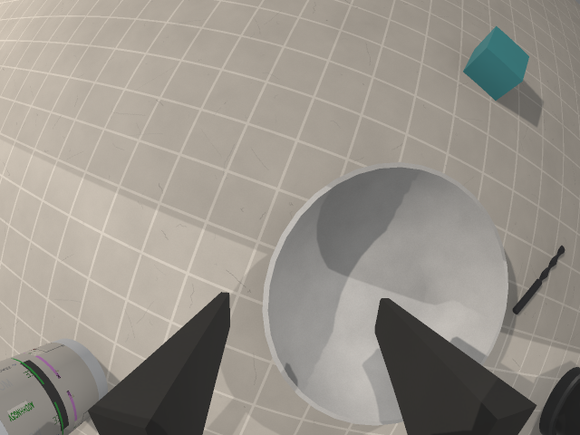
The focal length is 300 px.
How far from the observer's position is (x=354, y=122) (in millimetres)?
212

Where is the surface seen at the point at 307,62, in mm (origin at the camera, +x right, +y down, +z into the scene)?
(15, -125, 216)

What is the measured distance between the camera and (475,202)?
0.16 meters

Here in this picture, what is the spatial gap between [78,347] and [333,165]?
24.5 cm

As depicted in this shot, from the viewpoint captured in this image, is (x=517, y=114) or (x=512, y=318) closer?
(x=512, y=318)

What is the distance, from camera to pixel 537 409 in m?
0.19

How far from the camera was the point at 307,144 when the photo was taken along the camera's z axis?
0.21 m

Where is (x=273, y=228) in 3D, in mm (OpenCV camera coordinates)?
(-11, 8, 201)

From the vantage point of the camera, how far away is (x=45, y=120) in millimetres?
203

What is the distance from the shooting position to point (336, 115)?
212mm

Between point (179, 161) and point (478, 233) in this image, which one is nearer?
point (478, 233)

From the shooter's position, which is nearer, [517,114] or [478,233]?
[478,233]

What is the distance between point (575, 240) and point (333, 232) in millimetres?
279

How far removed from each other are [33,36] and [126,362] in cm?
37.9

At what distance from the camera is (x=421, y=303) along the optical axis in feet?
0.64

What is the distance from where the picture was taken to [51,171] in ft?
0.65

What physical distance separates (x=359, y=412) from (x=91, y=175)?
0.26m
